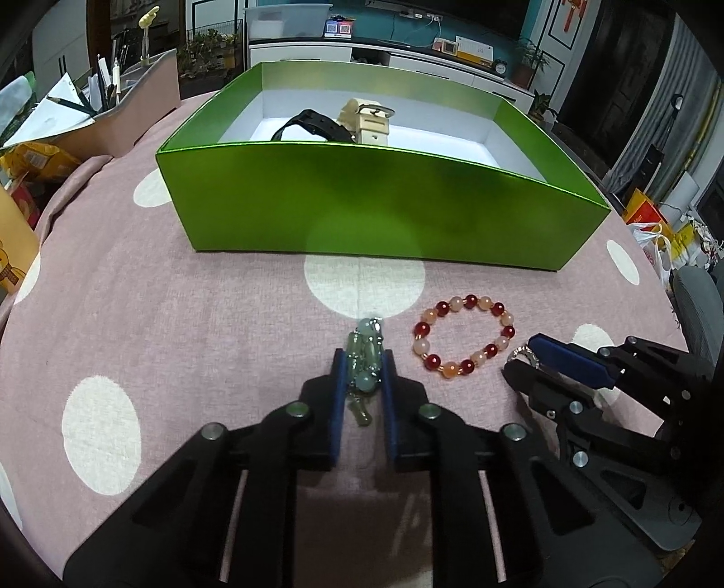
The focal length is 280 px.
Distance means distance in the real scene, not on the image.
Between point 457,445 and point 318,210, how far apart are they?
11.8 cm

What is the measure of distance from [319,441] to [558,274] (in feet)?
0.718

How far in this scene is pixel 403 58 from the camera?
1.260m

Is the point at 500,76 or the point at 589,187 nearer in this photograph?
the point at 589,187

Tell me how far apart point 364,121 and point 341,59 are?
1642mm

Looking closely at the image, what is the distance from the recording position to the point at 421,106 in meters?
0.259

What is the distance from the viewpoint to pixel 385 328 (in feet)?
0.472

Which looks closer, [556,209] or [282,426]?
[282,426]

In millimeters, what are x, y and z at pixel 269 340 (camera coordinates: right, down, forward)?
(-46, 27, 131)

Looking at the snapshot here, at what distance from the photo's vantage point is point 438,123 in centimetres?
27.6

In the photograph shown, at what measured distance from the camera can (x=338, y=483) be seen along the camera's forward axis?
0.098m

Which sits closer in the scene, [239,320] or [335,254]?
[239,320]

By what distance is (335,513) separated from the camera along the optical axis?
89mm

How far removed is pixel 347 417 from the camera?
116 millimetres

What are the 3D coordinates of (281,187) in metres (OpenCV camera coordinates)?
(-0.038, -0.046, 0.121)

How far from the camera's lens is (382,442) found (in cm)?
11.1

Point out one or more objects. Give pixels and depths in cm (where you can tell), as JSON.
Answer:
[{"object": "green box", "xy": [362, 208], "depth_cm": 13.5}, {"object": "black watch", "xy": [312, 125], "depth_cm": 13.2}, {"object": "pale green bead bracelet", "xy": [363, 362]}, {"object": "cream watch", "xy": [369, 120], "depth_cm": 15.9}]

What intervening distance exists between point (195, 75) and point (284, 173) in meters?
1.856
